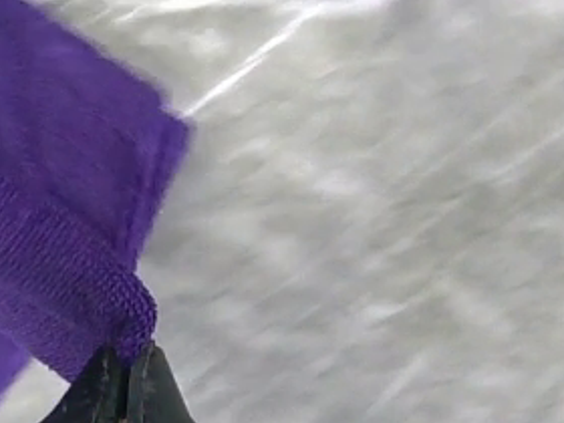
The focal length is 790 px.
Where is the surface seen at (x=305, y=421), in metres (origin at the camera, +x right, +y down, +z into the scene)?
(0.007, 0.071, 0.270)

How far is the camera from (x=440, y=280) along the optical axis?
10.97 inches

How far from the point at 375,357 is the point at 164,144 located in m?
0.108

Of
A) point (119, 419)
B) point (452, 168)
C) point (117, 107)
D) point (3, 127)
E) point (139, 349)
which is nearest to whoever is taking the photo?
point (119, 419)

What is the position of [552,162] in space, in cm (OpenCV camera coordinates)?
(9.0, -1.6, 28.7)

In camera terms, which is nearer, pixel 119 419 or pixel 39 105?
pixel 119 419

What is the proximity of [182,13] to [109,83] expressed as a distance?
0.029m

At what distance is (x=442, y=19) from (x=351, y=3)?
0.032 m

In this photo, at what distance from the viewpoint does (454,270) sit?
0.280 metres

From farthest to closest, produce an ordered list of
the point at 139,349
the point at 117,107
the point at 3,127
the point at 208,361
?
the point at 208,361
the point at 117,107
the point at 3,127
the point at 139,349

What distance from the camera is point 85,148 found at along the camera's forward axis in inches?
7.91

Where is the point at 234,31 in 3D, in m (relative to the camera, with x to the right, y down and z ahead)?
(-0.014, -0.051, 0.229)

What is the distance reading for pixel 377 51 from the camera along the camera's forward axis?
0.818 feet

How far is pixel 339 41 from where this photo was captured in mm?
243

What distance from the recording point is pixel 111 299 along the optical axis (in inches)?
5.74

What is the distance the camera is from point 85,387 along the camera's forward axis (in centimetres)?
11.4

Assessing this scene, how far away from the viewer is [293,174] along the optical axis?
0.246 m

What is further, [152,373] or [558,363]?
[558,363]

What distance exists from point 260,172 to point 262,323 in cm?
4.9

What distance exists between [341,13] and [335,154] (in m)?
0.042

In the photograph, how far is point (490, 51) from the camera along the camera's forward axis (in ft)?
0.872

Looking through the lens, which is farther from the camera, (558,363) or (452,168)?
(558,363)

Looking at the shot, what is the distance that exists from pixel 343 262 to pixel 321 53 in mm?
66
